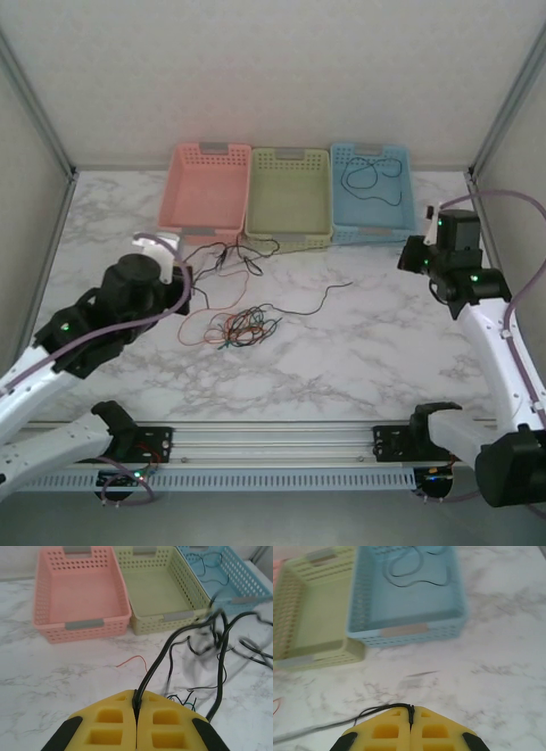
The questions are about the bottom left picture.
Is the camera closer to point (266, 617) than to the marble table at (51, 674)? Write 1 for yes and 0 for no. 0
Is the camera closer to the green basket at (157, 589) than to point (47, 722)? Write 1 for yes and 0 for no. 0
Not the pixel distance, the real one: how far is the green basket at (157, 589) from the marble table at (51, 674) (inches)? Straight line: 16.1 in.
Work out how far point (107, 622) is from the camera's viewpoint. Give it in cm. Roughly 36.3 cm from the viewpoint.
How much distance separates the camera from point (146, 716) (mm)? Maybe 68 mm.
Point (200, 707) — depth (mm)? Close to 369 mm.
